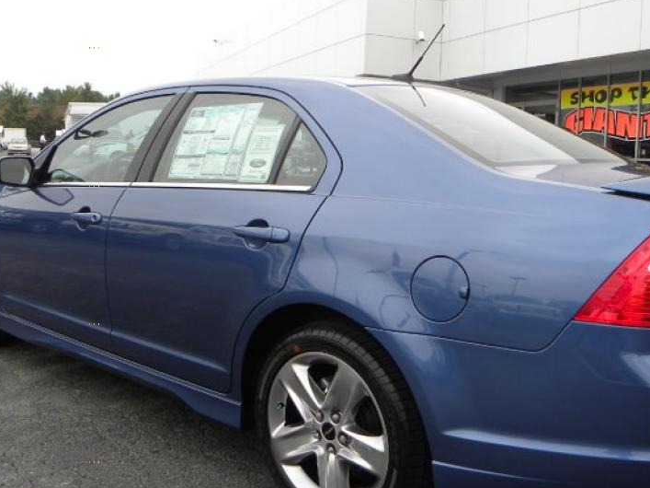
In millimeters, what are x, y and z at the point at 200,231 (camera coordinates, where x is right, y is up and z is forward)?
(-476, 49, 2761)

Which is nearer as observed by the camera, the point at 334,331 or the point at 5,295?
the point at 334,331

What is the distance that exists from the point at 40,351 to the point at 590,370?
357 centimetres

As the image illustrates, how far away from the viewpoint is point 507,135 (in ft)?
8.94

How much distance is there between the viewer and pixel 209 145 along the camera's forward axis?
9.96 ft

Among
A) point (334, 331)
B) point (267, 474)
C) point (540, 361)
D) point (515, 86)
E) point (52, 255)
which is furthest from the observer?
point (515, 86)

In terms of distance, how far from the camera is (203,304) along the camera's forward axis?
2.75m

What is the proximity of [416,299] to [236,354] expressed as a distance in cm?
85

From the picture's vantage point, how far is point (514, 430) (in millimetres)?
1985

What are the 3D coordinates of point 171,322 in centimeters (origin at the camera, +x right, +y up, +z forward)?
(-61, -31, 291)

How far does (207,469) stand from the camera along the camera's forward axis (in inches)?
114

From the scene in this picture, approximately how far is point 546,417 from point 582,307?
0.33 m

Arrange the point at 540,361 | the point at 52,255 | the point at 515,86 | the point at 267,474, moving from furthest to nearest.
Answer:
1. the point at 515,86
2. the point at 52,255
3. the point at 267,474
4. the point at 540,361

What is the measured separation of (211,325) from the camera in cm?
273

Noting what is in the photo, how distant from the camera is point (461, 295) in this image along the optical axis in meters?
2.02

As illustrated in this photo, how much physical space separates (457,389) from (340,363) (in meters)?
0.43

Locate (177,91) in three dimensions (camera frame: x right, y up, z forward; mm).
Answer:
(-684, 711, 3324)

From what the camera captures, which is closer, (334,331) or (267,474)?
(334,331)

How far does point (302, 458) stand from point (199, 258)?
83 centimetres

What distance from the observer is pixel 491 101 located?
10.8ft

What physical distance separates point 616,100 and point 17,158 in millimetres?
15123

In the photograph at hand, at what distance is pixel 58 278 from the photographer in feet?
11.6

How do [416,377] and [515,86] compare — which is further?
[515,86]
